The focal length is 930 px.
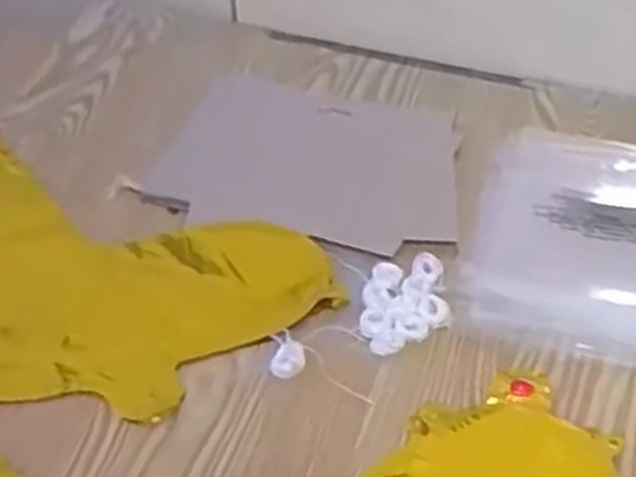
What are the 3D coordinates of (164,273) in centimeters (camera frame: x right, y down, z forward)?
(-10.2, 2.5, 65.3)

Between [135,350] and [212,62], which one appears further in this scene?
[212,62]

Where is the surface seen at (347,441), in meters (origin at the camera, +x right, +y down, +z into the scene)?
(0.017, 0.118, 0.533)

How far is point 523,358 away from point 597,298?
0.281 feet

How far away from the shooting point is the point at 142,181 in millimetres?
723

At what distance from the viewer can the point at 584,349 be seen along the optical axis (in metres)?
0.591

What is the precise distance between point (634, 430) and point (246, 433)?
0.233 meters

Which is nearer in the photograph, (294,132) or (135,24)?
(294,132)

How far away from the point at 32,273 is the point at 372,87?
0.334 metres

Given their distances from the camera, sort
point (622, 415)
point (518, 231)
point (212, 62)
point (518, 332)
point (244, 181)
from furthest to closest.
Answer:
1. point (212, 62)
2. point (244, 181)
3. point (518, 231)
4. point (518, 332)
5. point (622, 415)

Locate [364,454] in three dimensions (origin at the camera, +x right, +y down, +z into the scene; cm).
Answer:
(2.6, 12.5, 52.7)

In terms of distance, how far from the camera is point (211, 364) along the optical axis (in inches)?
23.01

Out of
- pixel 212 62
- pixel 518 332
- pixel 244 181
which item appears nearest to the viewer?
pixel 518 332

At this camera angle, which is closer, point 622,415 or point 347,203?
point 622,415

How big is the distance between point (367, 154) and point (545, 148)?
0.490 feet

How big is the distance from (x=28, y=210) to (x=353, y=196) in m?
0.255

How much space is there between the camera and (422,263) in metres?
0.639

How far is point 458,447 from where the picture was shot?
52.5cm

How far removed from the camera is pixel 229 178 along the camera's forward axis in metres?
0.760

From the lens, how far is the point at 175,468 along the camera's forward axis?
0.528m

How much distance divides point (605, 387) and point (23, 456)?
34.6 centimetres

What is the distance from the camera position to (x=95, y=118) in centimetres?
79.6

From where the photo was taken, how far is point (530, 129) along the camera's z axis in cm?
77.9
